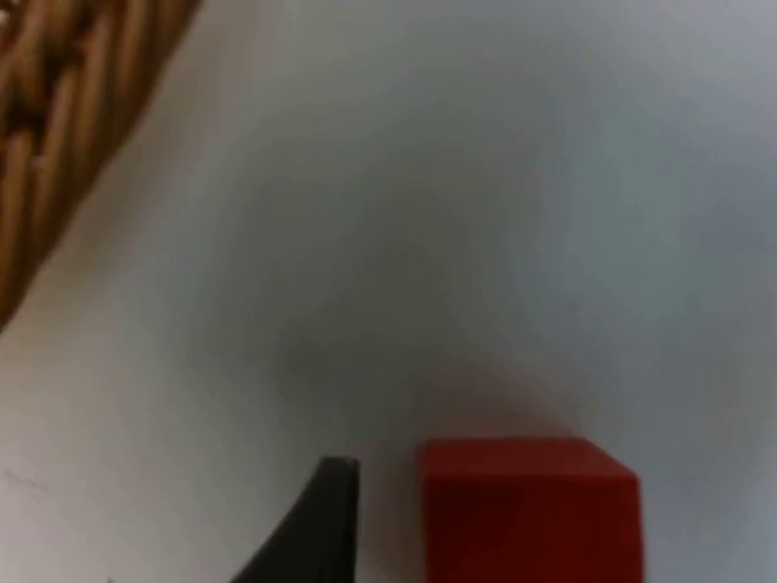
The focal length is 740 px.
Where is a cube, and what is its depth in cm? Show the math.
Pixel: (528, 510)
Edge pixels: (423, 510), (640, 510)
Size in the image = 640 - 423 = 217 px
True size ≈ 5.0 cm
Depth = focal length × true size / size in the image = 740 × 5.0 / 217 = 17.1 cm
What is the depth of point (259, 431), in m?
0.227
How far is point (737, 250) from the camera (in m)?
0.223
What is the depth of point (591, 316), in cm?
22.4
